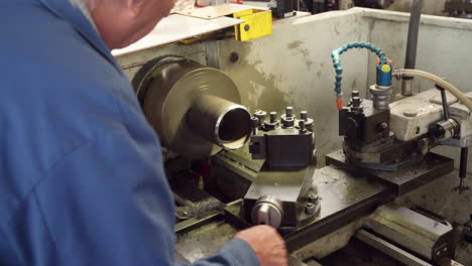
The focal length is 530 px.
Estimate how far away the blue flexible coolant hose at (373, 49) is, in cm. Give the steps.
Edges: (333, 67), (392, 67)
True span ≈ 15.0 cm
Span in the image = 392 - 333 = 59 px
Depth = focal length * true span / span in the image = 530 * 15.0 / 59 = 134.7 cm
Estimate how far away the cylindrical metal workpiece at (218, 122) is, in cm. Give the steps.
Edges: (190, 106), (250, 135)
True span ≈ 16.3 cm
Span in the image = sqrt((250 - 190)^2 + (135 - 106)^2) = 67 px
Depth = focal length * true span / span in the image = 530 * 16.3 / 67 = 128.9 cm
